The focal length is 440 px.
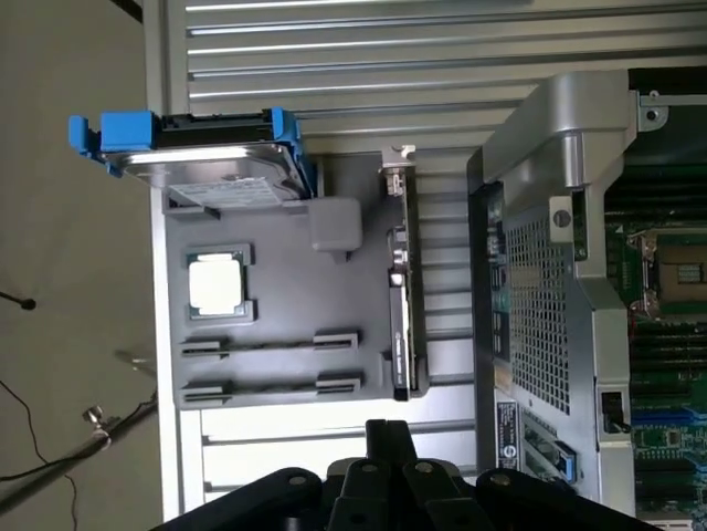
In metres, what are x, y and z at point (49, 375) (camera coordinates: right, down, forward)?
(-0.870, 0.301, 1.233)

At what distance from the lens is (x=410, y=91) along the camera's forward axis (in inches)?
15.25

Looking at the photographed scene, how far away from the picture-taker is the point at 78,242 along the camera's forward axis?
125.6 centimetres

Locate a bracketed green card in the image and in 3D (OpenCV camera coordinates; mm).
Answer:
[402,300], at (34, 20, 295)

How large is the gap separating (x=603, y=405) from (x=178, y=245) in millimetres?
330

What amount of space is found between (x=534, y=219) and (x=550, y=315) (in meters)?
0.061

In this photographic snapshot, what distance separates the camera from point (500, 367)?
0.341 meters

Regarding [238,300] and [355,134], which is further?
[355,134]

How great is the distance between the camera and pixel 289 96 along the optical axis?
0.387 m

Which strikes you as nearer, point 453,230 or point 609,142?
point 609,142

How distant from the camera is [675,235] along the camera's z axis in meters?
0.360

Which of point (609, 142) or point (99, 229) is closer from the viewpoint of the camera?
point (609, 142)

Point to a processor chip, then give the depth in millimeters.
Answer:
[215,284], 358 millimeters

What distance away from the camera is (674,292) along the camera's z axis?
1.175ft

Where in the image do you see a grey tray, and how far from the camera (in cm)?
(276, 260), 37.3 cm

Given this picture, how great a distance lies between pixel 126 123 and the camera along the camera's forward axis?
222mm

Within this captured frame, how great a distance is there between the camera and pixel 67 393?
1.229m

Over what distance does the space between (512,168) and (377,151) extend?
0.430 feet

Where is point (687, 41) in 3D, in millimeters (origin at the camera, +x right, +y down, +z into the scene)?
(298, -204, 383)

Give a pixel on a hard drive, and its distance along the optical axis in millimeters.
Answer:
(211, 167), 247 millimeters

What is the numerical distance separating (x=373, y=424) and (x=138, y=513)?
138.1cm
